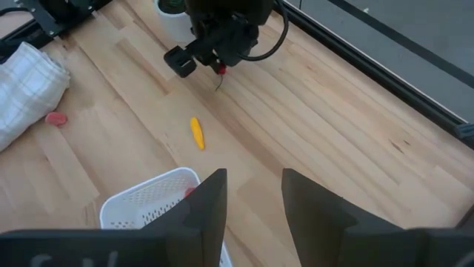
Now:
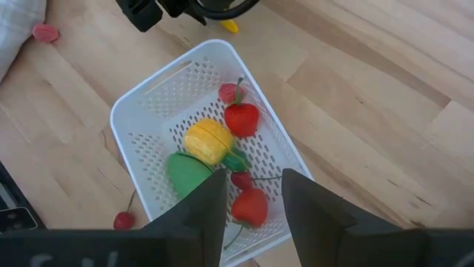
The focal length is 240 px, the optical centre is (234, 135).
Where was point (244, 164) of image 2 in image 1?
hidden
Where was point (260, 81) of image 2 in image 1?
hidden
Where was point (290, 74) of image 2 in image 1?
[239, 186]
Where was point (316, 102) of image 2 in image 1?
[254, 211]
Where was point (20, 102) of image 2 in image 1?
[15, 171]
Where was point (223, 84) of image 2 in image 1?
[189, 188]
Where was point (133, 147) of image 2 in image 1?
hidden
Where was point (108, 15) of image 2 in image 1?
[110, 113]
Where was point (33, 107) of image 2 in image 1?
[27, 177]
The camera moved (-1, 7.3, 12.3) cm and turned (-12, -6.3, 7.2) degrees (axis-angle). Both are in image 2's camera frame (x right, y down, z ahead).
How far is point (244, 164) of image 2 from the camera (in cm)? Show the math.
Same point in image 1: hidden, so can't triangulate
Depth ≈ 29.1 cm
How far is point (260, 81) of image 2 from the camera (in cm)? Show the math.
Same point in image 1: hidden, so can't triangulate
Depth ≈ 31.0 cm
